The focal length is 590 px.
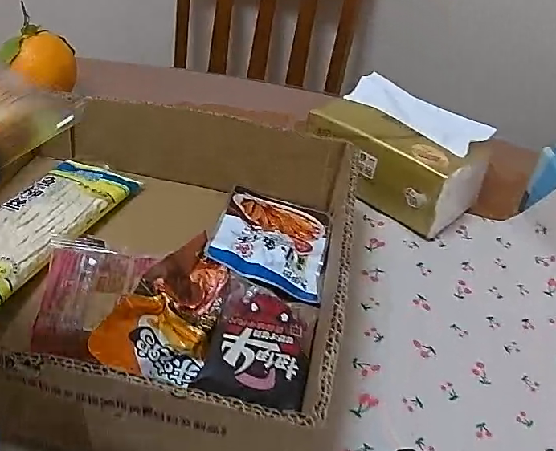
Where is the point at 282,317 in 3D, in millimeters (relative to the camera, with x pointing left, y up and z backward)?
(-3, -49, -315)

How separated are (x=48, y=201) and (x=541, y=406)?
1.150 feet

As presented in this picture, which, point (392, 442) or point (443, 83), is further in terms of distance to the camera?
point (443, 83)

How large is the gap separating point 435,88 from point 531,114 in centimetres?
23.2

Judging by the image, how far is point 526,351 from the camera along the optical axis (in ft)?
1.245

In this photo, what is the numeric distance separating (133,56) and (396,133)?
3.372 ft

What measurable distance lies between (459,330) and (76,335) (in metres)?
0.246

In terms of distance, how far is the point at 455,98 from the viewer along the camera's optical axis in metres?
1.283

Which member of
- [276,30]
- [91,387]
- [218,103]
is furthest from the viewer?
[276,30]

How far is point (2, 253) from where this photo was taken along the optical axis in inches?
12.96

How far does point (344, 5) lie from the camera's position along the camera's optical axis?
1.136 meters

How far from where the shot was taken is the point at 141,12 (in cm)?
127.9

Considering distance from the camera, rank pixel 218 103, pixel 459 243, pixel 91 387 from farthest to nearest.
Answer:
1. pixel 218 103
2. pixel 459 243
3. pixel 91 387

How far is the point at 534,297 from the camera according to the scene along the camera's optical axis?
42.7 cm

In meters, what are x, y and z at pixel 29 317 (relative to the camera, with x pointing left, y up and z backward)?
(0.138, -0.050, -0.311)

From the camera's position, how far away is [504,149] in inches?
24.60

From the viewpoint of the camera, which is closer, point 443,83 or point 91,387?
point 91,387

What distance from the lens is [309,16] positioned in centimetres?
116.9

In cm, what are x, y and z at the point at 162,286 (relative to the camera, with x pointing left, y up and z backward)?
(6.0, -3.1, -30.7)

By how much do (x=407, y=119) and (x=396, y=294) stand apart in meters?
0.168

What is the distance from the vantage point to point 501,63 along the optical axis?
1.216 m

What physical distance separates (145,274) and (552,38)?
1.163 meters
